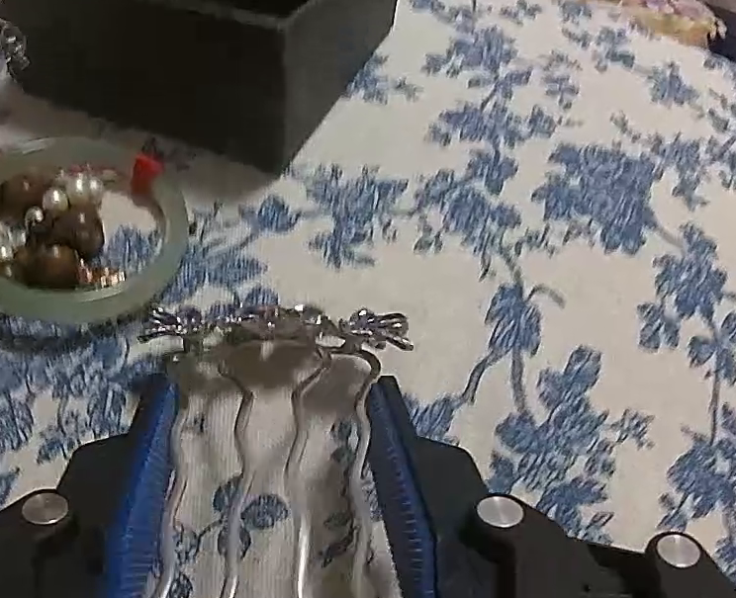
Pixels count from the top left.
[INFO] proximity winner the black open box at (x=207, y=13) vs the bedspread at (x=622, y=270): The black open box.
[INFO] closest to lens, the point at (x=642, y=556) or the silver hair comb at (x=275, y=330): The point at (x=642, y=556).
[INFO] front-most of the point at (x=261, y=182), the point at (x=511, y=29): The point at (x=261, y=182).
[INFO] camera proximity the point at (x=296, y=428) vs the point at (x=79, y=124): The point at (x=296, y=428).
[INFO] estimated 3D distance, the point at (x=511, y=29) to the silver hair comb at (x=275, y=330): 0.229 m.
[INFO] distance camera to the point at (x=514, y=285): 0.184 m.
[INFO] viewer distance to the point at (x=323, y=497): 0.136 m.
